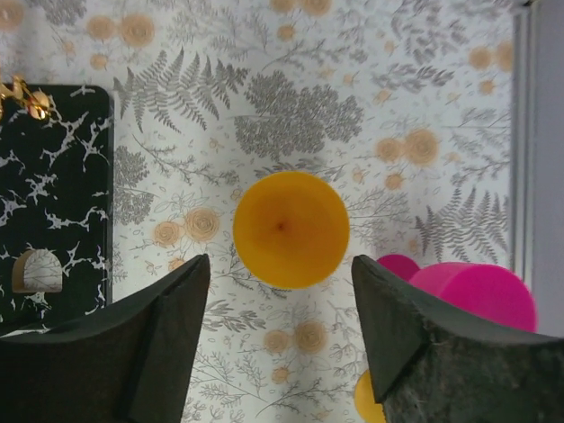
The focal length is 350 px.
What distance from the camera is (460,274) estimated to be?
0.257 m

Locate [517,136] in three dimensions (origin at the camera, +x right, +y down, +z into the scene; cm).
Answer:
(30.2, -9.6, 44.7)

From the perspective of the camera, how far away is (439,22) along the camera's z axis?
1.450ft

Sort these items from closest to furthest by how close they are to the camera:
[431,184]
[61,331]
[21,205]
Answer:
1. [61,331]
2. [21,205]
3. [431,184]

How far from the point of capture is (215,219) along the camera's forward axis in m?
0.406

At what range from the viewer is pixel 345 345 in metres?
0.413

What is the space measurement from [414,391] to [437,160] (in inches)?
15.84

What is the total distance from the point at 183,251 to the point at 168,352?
1.036 ft

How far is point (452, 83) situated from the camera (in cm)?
44.0

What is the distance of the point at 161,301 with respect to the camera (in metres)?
0.093

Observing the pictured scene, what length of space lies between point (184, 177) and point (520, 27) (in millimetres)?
475

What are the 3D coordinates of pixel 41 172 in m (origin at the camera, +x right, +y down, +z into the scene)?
(-0.257, -0.042, 0.374)

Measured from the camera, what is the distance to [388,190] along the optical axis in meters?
0.426

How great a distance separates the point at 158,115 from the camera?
1.333 ft

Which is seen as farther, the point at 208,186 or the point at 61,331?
the point at 208,186

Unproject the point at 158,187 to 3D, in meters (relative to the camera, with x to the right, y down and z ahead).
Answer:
(-0.141, -0.027, 0.402)

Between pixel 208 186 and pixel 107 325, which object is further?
pixel 208 186

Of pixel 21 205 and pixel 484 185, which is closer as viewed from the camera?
pixel 21 205

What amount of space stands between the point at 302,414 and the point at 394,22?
1.599ft

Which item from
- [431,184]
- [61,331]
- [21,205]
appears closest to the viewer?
[61,331]

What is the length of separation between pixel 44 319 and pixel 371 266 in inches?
15.08

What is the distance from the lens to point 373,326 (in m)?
0.115

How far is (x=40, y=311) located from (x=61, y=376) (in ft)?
1.283
